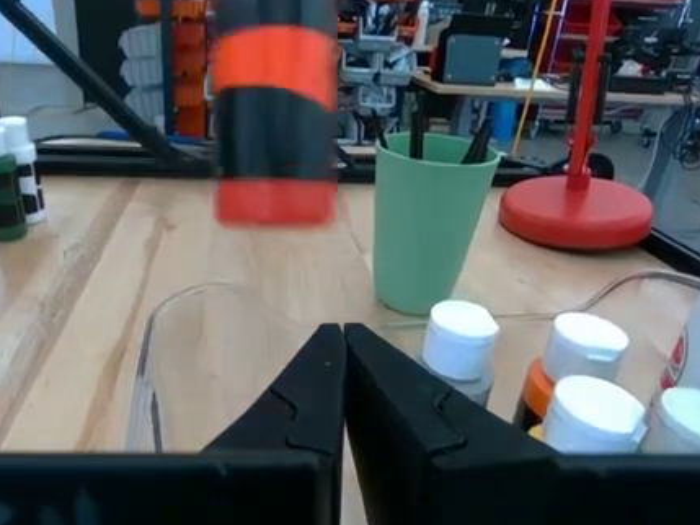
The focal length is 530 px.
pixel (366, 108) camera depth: 214.4 centimetres
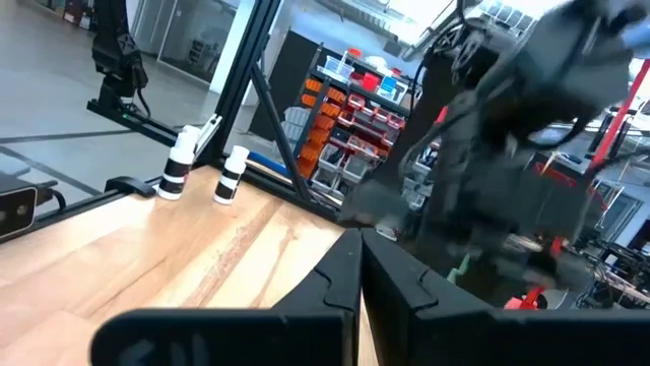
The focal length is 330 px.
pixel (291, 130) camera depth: 263.7 centimetres
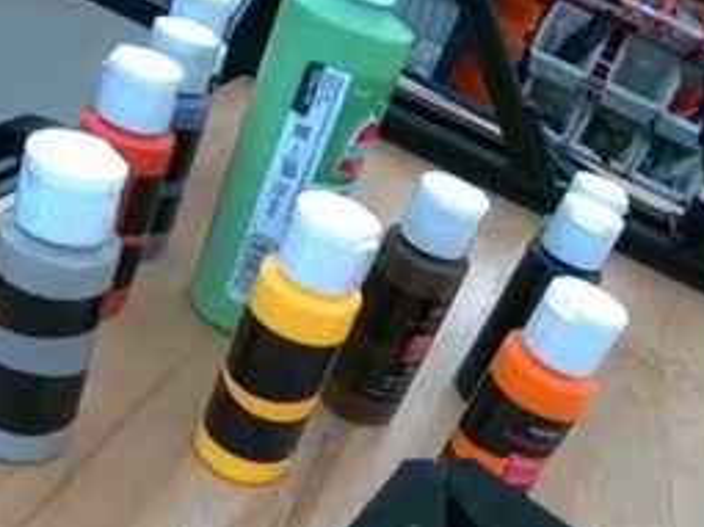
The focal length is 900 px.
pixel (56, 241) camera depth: 23.7 centimetres
